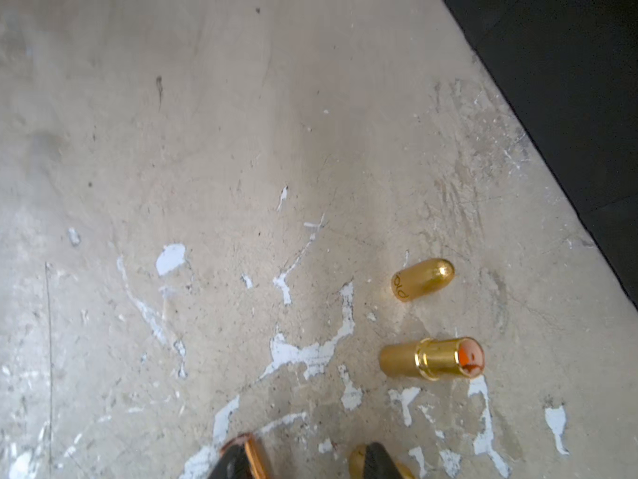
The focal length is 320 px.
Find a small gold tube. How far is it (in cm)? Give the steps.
Position in the image: (425, 277)
Opposite edges: (392, 290), (453, 267)
Span in pixels = √((453 − 392)² + (290 − 267)²) = 65 px
Physical span ≈ 3.8 cm
Distance = focal length × physical span ÷ span in pixels = 320 × 3.8 ÷ 65 = 18.7 cm
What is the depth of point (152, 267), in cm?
15.6
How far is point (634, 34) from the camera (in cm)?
20.3
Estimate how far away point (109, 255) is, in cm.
15.1
